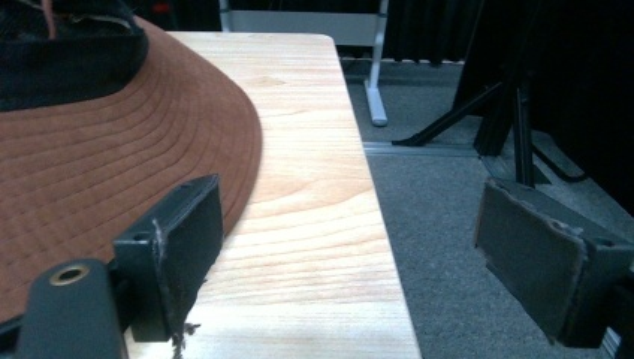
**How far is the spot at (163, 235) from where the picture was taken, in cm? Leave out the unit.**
7

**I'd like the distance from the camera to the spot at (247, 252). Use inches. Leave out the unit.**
6

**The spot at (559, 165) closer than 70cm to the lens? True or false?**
False.

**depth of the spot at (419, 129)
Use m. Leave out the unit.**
1.46

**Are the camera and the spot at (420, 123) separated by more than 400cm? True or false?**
False.

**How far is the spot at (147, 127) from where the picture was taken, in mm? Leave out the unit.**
184

